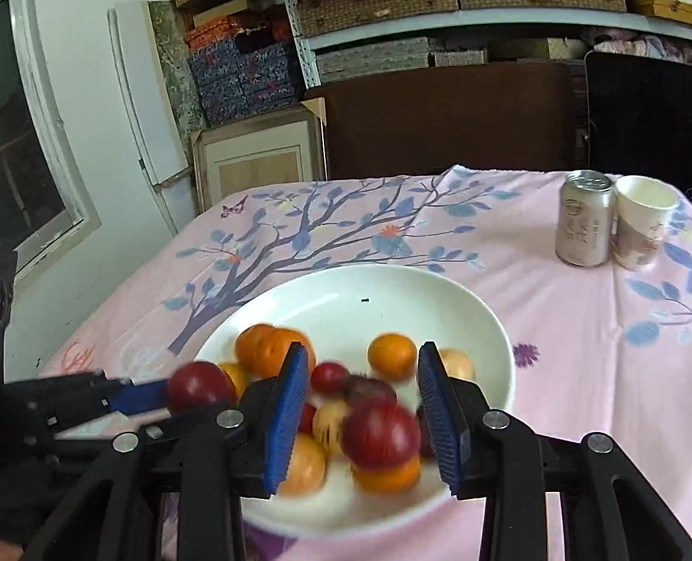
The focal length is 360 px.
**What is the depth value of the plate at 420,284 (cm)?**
It's 32 centimeters away.

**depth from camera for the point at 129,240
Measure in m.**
1.25 meters.

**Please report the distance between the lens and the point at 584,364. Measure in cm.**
The depth is 23 centimeters.

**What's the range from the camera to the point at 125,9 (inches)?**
Approximately 36 inches.

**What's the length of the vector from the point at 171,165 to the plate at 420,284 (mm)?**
Estimated: 1427 millimeters.

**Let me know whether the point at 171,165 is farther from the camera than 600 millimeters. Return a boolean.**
True

